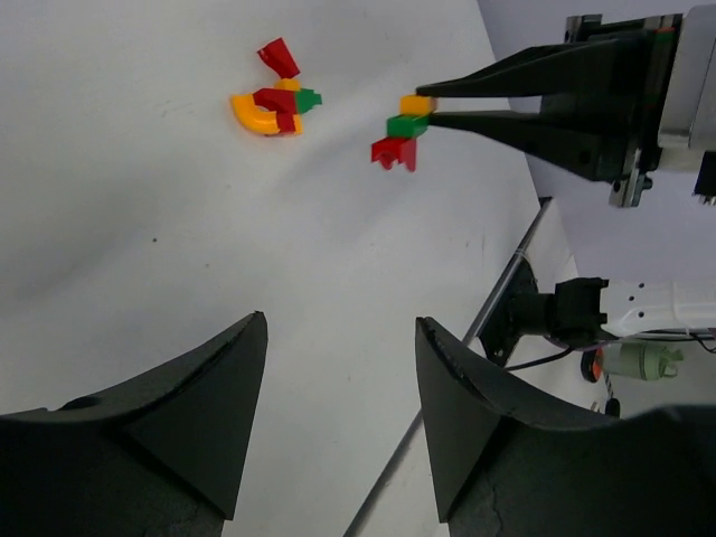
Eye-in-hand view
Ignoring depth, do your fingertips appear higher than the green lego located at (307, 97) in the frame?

No.

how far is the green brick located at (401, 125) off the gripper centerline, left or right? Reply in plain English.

2.8 centimeters to the right to line up with the green brick located at (401, 125).

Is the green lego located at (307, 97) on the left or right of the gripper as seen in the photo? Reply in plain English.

Pretty sure it's left.

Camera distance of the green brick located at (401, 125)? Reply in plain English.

I'd say 23.5 centimeters.

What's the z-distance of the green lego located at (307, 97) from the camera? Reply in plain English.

Somewhere near 38.0 centimeters.

